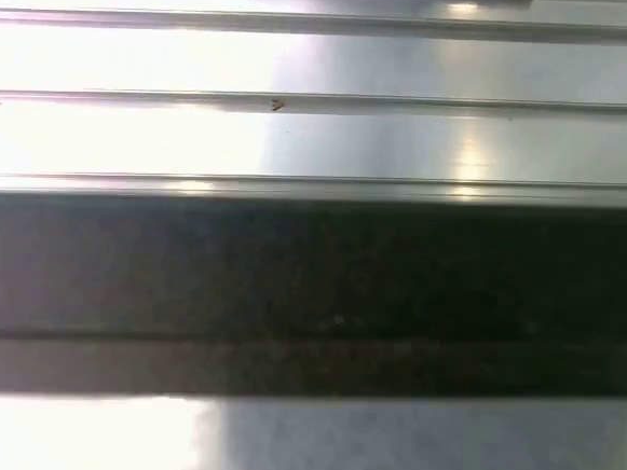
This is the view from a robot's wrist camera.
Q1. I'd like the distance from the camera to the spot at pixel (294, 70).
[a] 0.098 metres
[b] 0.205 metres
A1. [b]

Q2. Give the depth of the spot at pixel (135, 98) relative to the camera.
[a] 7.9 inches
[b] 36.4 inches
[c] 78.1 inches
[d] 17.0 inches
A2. [a]

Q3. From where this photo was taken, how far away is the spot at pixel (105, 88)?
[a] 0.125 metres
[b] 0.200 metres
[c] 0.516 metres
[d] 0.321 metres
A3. [b]

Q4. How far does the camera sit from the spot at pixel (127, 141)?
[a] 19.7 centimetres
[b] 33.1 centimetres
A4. [a]

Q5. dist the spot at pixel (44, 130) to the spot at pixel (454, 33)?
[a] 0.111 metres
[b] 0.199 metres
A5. [b]

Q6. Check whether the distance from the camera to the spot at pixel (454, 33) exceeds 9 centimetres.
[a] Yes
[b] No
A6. [a]

